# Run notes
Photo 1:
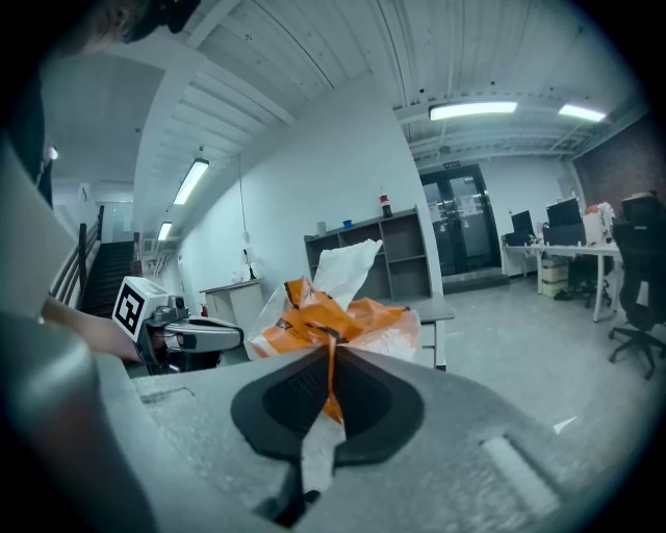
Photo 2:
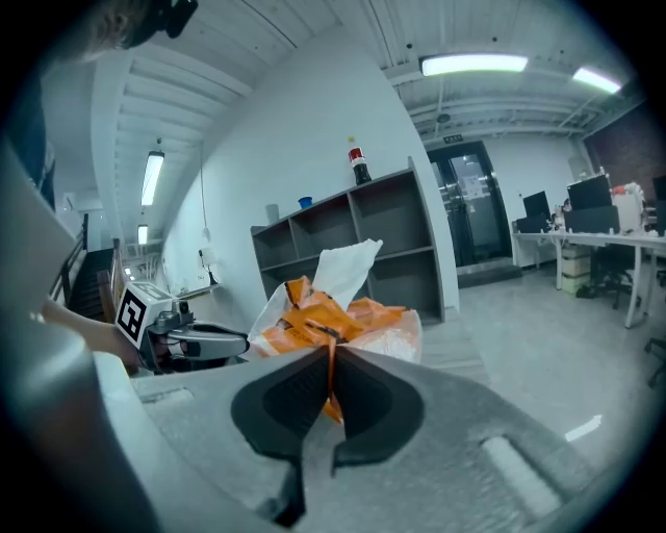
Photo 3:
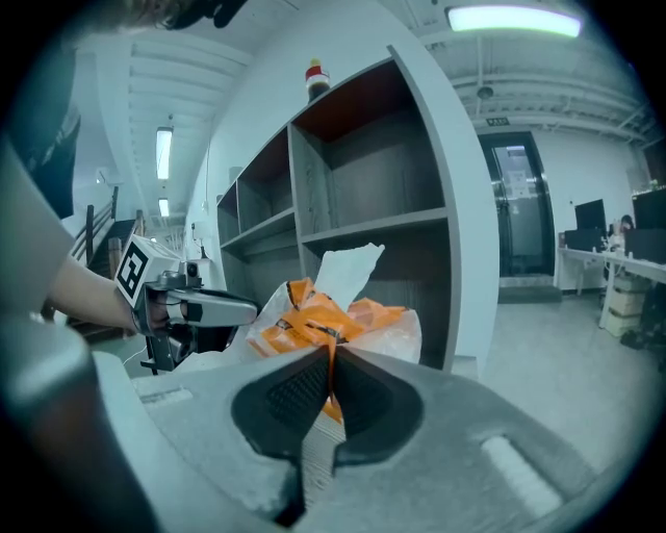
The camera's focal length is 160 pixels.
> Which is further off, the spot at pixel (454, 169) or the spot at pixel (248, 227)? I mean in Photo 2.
The spot at pixel (454, 169)
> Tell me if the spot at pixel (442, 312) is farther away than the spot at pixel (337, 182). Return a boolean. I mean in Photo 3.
False
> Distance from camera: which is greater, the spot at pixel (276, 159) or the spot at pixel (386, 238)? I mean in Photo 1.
The spot at pixel (276, 159)
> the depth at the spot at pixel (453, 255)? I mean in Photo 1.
Approximately 3.12 m
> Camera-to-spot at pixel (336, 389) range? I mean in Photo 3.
Approximately 0.10 m
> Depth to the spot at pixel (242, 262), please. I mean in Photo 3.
Approximately 0.76 m
